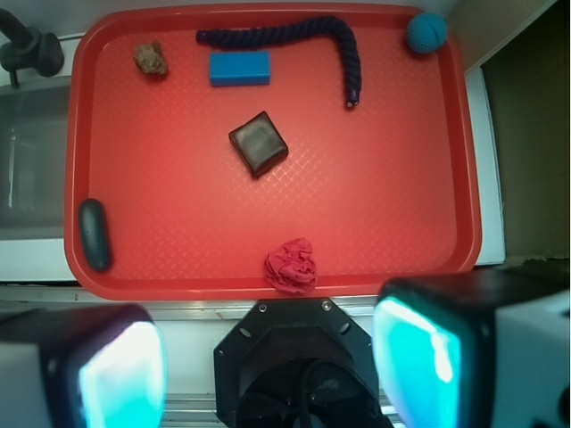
> For this image, is the blue ball less than 0.2 metres away from the camera? Reply YES or NO.
NO
> Can you see the dark teal pebble? Reply YES or NO.
YES
> Do you see a black block anywhere? Reply YES or NO.
YES
> How far is the spot at (260,219) from where the picture was taken in m? No need to be exact.
0.28
> Where in the image do you see the red tray, and how far from the camera (in m)?
(375,196), 0.29 metres
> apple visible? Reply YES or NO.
NO
> Is the spot at (121,48) less than 0.13 metres out from the lens? Reply YES or NO.
NO
